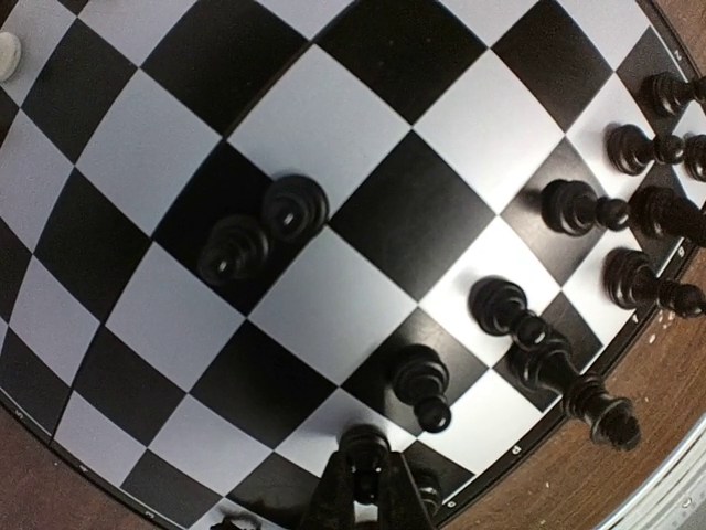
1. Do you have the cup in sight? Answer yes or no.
No
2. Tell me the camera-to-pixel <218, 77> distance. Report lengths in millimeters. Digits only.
77
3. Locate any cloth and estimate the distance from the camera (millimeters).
No cloth in this image
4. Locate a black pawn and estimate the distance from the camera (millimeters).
<365, 444>, 97 mm
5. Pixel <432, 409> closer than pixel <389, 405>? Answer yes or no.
Yes
